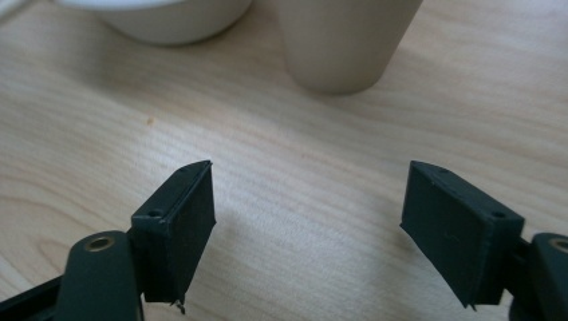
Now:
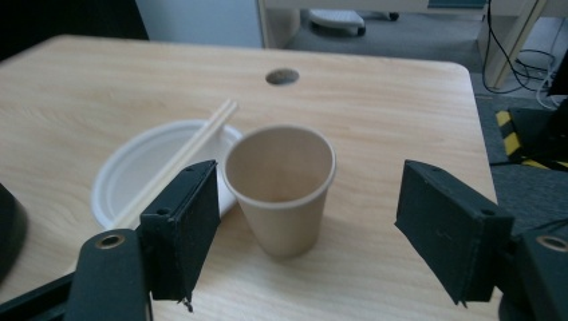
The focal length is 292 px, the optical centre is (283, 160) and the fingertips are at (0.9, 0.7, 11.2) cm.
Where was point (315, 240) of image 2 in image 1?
[378, 77]
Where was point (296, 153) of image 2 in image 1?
out of view
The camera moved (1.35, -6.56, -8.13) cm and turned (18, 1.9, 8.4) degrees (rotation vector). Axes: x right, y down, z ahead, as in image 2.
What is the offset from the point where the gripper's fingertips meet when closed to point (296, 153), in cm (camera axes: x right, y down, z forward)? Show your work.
Match in image 1: out of view, so can't triangulate
Depth: about 22.1 cm
Right of the camera = (x - centre x) * depth / focal length = (296 - 283) * 22.1 / 292 = 1.0 cm
Down from the camera = (y - centre y) * depth / focal length = (153 - 160) * 22.1 / 292 = -0.5 cm
From the fingertips = (right, down, depth) - fingertips = (1.0, -0.5, 22.1) - (0.9, 0.7, 11.2) = (0.1, -1.2, 10.9) cm
If I closed now, would that point be between the fingertips? no
